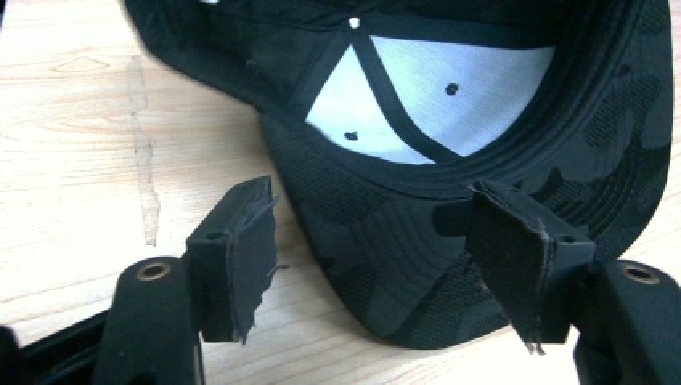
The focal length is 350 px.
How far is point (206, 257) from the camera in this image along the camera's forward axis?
7.1cm

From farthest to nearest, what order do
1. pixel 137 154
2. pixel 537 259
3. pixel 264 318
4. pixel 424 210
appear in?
pixel 137 154 → pixel 264 318 → pixel 424 210 → pixel 537 259

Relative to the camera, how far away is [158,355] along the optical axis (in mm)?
51

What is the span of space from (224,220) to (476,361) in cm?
13.6

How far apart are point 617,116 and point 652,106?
0.067 ft

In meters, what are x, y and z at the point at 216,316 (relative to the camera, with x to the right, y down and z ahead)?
(-0.026, 0.026, 0.073)

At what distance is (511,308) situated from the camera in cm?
8.2

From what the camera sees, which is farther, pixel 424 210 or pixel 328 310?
pixel 328 310

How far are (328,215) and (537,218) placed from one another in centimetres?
7.9

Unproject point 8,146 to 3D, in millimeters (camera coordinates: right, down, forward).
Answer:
(-176, -25, 184)

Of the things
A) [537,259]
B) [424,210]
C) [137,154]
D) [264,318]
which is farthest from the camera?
[137,154]

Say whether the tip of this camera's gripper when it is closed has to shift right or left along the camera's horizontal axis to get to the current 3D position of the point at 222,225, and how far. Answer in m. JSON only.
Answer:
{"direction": "left", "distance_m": 0.036}

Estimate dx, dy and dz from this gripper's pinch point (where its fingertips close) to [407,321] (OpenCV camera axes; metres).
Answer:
(0.018, 0.053, 0.036)

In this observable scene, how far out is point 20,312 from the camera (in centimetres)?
14.2

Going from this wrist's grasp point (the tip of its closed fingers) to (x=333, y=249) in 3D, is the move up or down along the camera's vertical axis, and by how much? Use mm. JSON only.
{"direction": "down", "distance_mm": 21}

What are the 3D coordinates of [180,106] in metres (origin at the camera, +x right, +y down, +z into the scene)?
(-0.100, -0.054, 0.217)

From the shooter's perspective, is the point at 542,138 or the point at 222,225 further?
the point at 542,138

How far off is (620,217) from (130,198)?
0.810 ft

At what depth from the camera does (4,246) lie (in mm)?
156

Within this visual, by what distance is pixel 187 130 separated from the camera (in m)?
0.207

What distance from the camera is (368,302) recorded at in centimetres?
14.6

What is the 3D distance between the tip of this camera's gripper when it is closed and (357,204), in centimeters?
2.6

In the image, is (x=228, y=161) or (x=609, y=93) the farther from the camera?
(x=228, y=161)

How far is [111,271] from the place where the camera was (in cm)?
15.6

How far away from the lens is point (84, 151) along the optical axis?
189 millimetres

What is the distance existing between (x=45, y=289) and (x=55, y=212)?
0.128 feet
